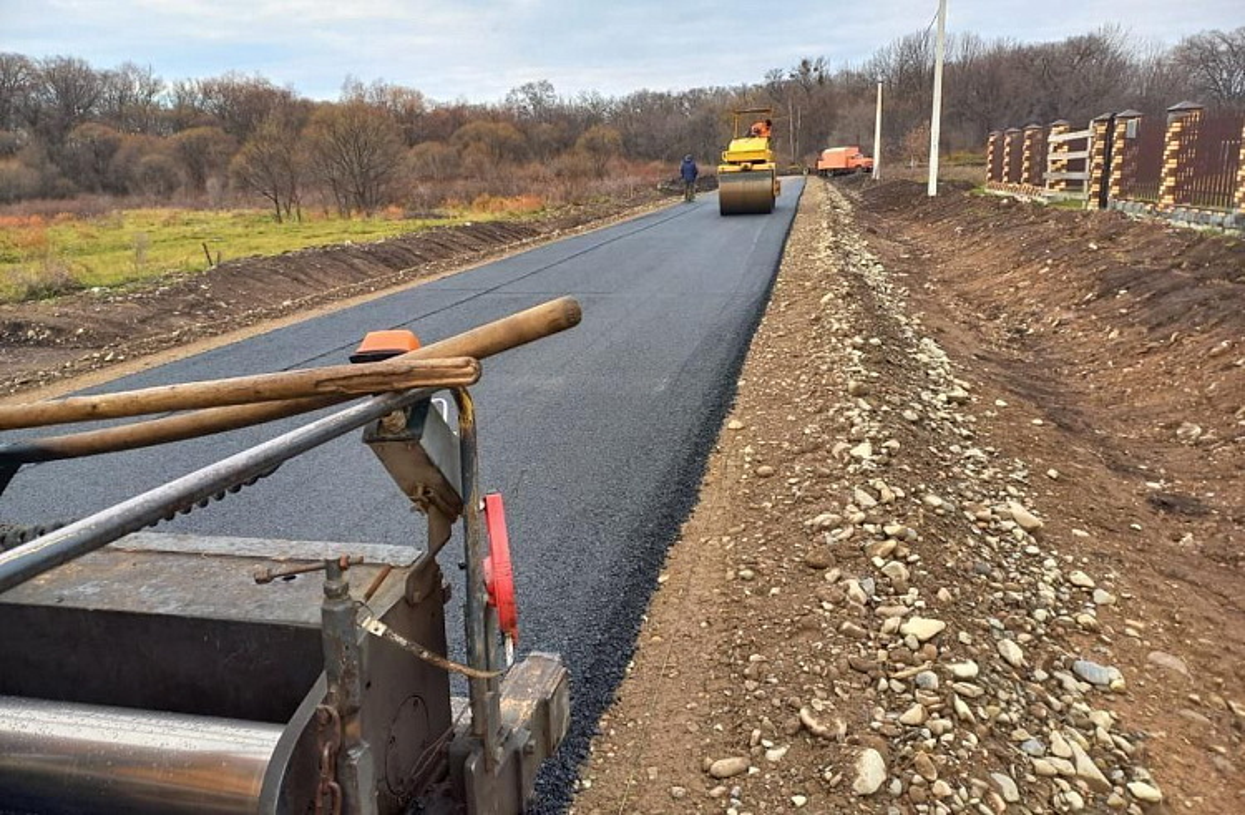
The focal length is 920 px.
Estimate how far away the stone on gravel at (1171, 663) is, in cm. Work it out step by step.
Edge pixels: (1147, 657), (1189, 672)
Real size: about 17.8 cm
Size in pixels = sqrt((1189 - 1147)^2 + (672 - 657)^2) = 45 px
Distance = focal length * real size / size in pixels = 920 * 17.8 / 45 = 363.9 cm
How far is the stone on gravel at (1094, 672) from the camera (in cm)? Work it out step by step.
Edge pixels: (1072, 667), (1123, 681)
Real size: about 19.8 cm
Size in pixels = sqrt((1123 - 1072)^2 + (681 - 667)^2) = 53 px
Distance = focal length * real size / size in pixels = 920 * 19.8 / 53 = 343.7 cm
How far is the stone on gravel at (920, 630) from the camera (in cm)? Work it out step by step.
Edge pixels: (901, 624), (943, 630)
Real size: about 15.8 cm
Size in pixels = sqrt((943 - 901)^2 + (630 - 624)^2) = 42 px
Distance = focal length * real size / size in pixels = 920 * 15.8 / 42 = 346.1 cm
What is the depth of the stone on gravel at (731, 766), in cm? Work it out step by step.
Edge pixels: (707, 771), (749, 764)
Real size: about 13.2 cm
Size in pixels = sqrt((749 - 707)^2 + (771 - 764)^2) = 43 px
Distance = focal length * real size / size in pixels = 920 * 13.2 / 43 = 282.4 cm
